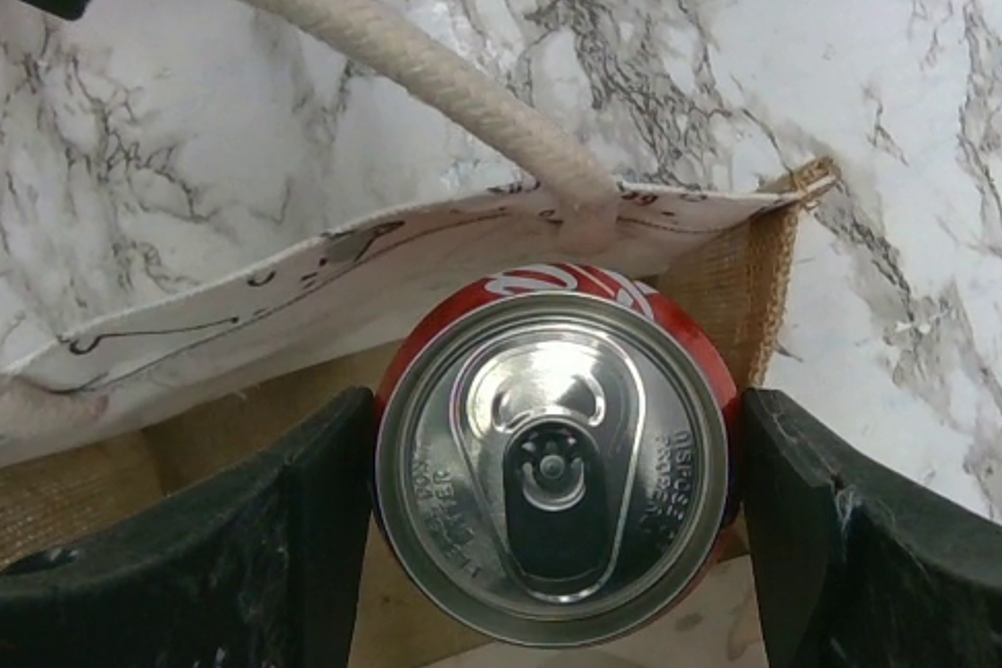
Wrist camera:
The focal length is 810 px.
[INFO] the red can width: 2.1 inches
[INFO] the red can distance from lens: 4.9 inches
